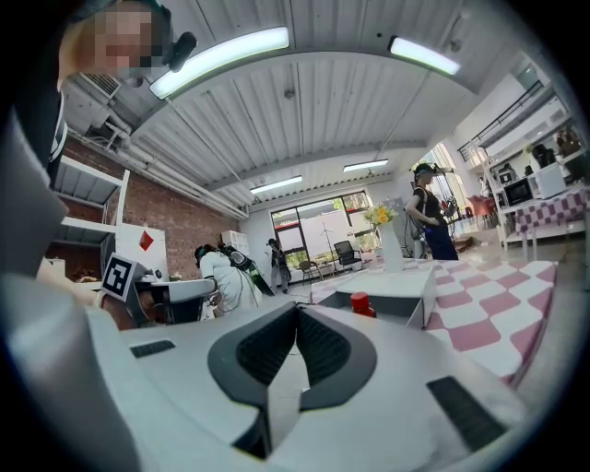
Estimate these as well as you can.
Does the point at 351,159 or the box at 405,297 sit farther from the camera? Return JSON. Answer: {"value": "point at 351,159"}
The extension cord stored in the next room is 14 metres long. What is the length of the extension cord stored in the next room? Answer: 14 metres
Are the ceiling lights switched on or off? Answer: Switched on
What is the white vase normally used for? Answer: Holding flowers
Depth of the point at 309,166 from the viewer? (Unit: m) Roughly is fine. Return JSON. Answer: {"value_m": 3.3}
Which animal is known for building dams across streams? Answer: The beaver
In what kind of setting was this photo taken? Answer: It was taken indoors, in a large room with a ribbed white ceiling and a brick wall.
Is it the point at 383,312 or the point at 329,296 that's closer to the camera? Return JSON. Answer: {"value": "point at 383,312"}
